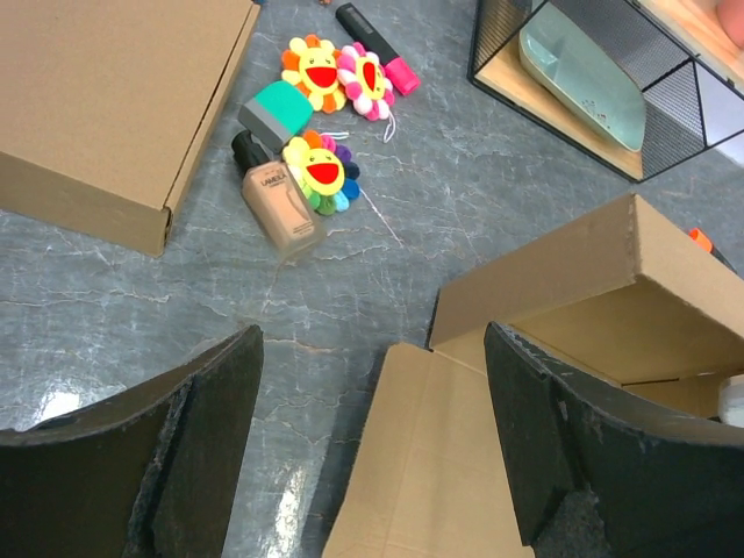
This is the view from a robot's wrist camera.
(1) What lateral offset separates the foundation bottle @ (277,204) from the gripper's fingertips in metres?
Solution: 0.071 m left
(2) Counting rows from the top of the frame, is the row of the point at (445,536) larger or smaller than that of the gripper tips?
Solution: larger
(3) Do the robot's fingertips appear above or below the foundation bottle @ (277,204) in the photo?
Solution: below
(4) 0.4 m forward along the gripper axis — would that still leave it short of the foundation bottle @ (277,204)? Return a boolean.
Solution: false
